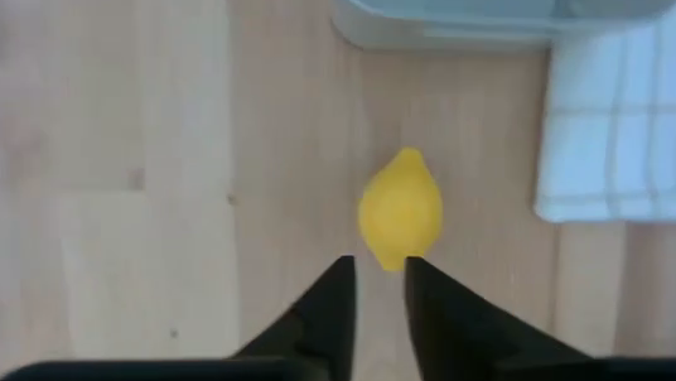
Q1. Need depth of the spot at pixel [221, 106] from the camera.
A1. Around 218 millimetres.

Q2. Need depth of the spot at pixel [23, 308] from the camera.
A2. Around 221 millimetres.

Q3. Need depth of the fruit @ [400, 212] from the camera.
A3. Around 196 millimetres.

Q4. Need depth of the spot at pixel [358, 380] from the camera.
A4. Around 242 millimetres.

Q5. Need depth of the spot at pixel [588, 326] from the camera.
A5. Around 249 millimetres.

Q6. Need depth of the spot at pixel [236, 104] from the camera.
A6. Around 218 millimetres.

